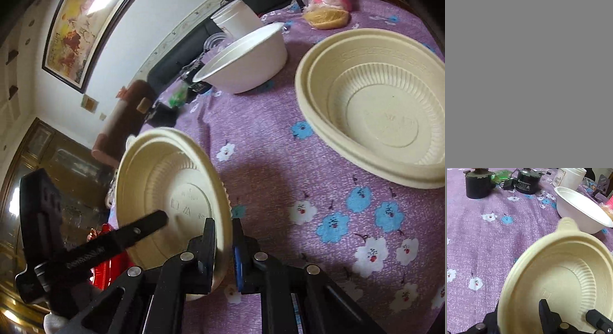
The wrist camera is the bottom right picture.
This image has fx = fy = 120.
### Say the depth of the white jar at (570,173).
About 30.2 centimeters.

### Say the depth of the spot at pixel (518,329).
About 9.1 centimeters.

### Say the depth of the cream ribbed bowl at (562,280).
About 12.8 centimeters.

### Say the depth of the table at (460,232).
About 17.5 centimeters.

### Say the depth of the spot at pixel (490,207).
About 22.4 centimeters.

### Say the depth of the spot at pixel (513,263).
About 16.6 centimeters.

